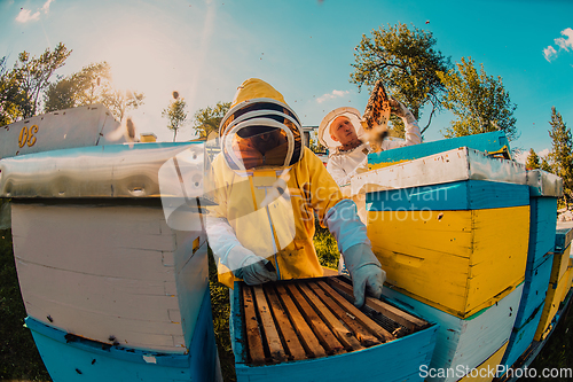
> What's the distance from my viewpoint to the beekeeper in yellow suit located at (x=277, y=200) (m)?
~1.169 m
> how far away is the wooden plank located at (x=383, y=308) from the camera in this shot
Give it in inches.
~32.5 in
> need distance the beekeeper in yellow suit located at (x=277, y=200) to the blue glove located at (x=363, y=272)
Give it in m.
~0.438 m
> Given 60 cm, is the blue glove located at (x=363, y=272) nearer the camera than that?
no
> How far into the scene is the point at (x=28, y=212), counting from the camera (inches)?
~32.2 in
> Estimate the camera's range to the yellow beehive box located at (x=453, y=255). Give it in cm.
~77.3 cm
